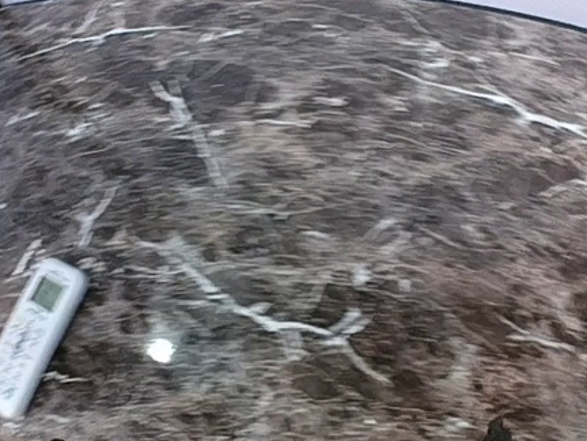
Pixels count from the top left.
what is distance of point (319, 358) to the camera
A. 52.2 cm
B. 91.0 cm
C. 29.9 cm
C.
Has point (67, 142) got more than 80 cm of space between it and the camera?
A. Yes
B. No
B.
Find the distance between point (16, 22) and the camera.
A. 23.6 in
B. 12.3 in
A.
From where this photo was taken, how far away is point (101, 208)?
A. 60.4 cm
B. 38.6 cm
B.
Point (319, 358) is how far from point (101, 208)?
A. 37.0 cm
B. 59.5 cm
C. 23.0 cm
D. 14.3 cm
C.
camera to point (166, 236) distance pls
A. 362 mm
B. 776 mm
A.
